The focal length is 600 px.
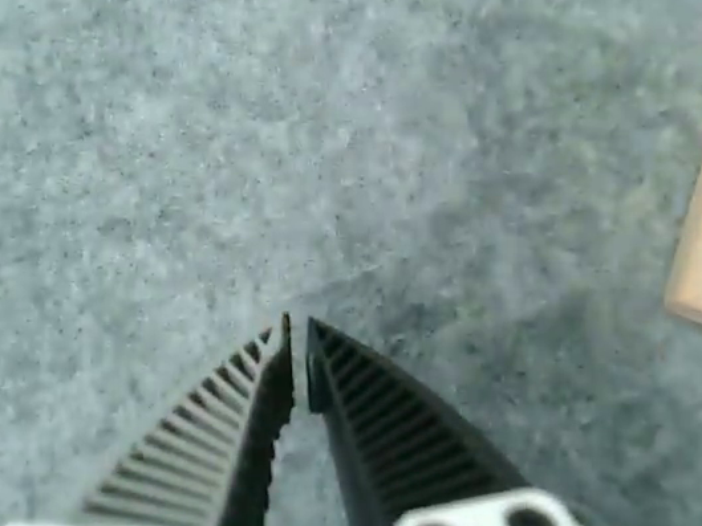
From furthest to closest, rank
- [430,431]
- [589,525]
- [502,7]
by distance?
[502,7] > [589,525] > [430,431]

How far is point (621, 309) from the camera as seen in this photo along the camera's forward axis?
13.6 centimetres

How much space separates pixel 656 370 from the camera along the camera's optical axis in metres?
0.134

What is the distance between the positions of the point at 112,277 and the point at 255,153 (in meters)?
0.044

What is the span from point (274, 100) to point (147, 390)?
0.241 feet

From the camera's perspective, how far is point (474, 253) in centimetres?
13.8

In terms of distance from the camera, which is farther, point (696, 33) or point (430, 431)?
point (696, 33)

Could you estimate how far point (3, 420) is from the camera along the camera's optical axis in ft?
0.430

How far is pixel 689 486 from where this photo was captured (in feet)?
0.424

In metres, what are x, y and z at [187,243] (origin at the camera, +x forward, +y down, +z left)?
(0.139, -0.005, 0.038)

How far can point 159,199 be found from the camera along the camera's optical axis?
0.141m

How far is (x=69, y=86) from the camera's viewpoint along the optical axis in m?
0.146

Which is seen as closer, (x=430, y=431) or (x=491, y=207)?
(x=430, y=431)

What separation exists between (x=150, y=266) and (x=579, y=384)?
0.099 meters

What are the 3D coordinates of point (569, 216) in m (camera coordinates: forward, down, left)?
(0.139, -0.011, -0.050)

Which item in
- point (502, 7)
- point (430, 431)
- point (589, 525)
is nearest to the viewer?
point (430, 431)

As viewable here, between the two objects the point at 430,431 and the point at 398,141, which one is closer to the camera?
the point at 430,431

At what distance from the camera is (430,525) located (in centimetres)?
7.2

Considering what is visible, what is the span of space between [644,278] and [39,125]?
14.5 centimetres

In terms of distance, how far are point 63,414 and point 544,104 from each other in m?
0.130

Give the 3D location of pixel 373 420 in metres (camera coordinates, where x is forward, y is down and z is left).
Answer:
(0.097, 0.025, -0.004)

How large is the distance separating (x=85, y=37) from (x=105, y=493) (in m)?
0.114

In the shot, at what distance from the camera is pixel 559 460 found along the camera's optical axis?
0.131 metres
